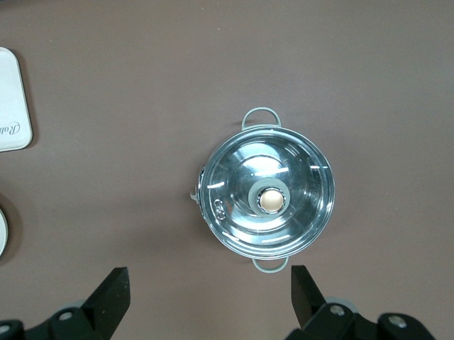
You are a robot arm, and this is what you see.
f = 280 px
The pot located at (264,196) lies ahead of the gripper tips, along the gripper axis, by 11 inches.
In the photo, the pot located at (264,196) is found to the right of the gripper.
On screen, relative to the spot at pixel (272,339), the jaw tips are higher.
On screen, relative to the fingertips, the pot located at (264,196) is higher.
